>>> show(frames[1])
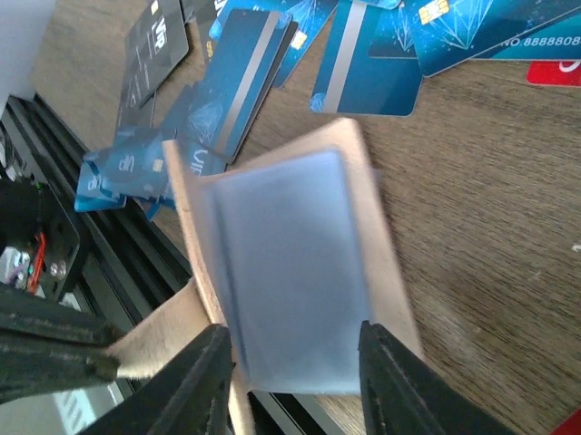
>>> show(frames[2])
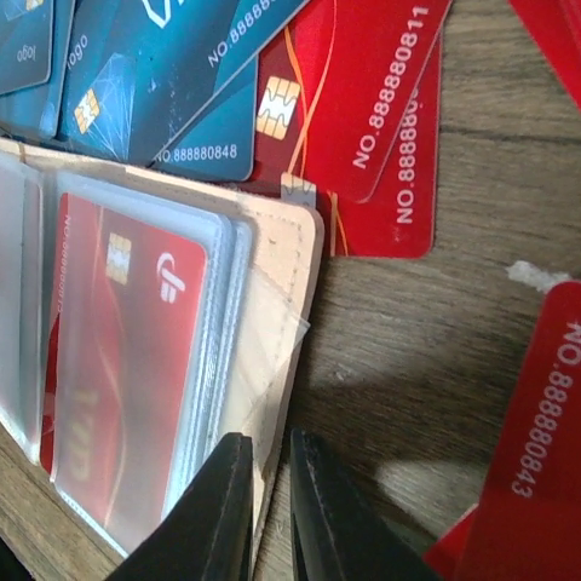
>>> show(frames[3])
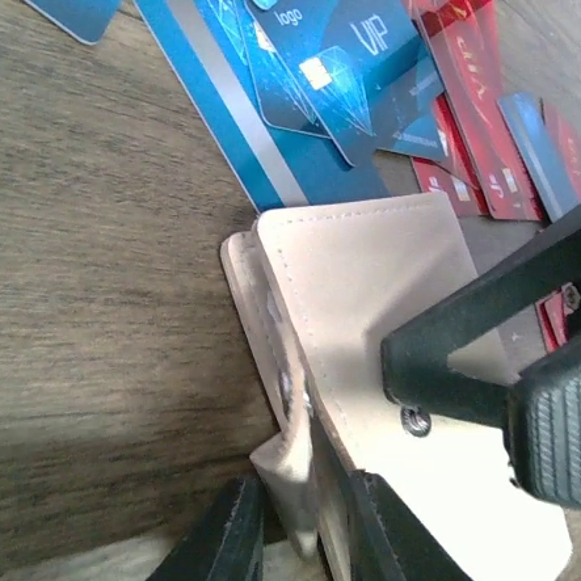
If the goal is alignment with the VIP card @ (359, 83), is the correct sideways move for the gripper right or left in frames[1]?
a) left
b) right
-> b) right
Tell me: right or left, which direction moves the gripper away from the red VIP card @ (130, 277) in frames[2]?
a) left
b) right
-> b) right
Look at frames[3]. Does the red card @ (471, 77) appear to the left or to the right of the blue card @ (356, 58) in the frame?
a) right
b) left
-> a) right
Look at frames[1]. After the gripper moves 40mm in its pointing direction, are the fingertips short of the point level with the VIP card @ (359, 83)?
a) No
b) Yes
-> b) Yes
